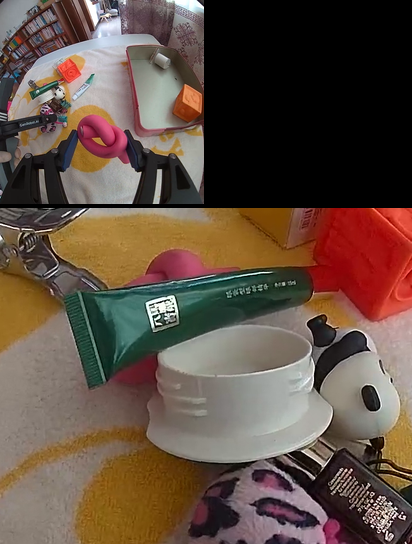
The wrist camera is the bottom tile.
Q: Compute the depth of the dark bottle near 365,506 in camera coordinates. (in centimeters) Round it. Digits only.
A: 11
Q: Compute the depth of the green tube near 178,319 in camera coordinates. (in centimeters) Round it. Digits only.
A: 13
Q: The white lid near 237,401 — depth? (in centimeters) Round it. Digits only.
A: 11
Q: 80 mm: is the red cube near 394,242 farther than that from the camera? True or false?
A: true
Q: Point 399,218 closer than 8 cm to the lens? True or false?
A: false
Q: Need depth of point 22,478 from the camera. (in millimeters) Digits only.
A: 146
